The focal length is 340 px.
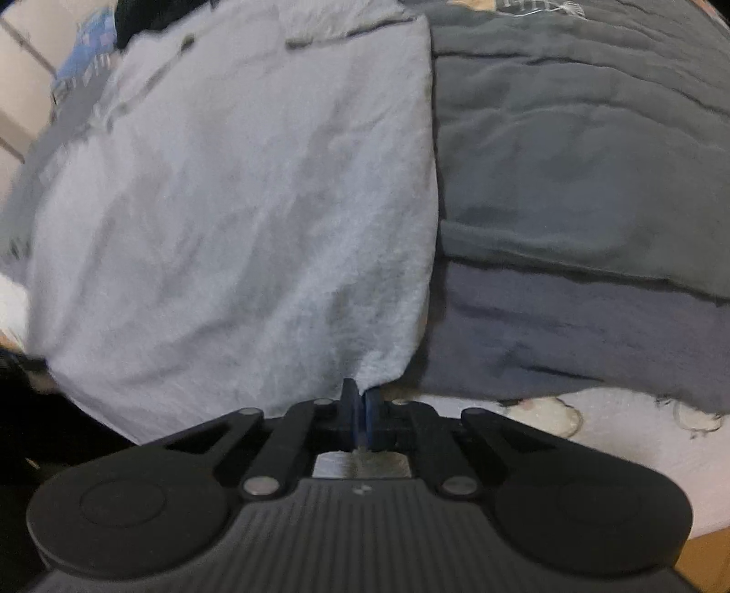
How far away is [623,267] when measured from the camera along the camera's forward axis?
0.14 m

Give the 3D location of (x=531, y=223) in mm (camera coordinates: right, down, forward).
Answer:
(85, -41, 151)

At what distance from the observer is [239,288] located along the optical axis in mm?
188

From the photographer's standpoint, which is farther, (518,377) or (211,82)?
(211,82)

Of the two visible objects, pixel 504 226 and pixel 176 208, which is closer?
pixel 504 226

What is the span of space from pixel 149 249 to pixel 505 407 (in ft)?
0.84

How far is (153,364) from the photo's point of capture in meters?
0.20

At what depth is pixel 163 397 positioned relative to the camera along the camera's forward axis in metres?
0.19

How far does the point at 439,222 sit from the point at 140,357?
0.705 ft

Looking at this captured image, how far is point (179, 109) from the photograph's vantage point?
10.37 inches

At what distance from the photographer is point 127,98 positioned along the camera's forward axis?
1.083 ft

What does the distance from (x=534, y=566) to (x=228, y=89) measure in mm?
349

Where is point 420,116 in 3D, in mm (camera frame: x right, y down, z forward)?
(35, -110, 175)

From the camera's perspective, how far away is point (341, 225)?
0.18 metres

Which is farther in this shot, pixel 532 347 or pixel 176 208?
pixel 176 208

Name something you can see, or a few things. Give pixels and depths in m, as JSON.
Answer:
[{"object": "lighter grey blanket", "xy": [251, 213], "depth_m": 0.194}]

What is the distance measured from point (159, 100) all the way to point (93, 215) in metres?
0.16

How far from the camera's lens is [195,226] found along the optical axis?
20.5 cm
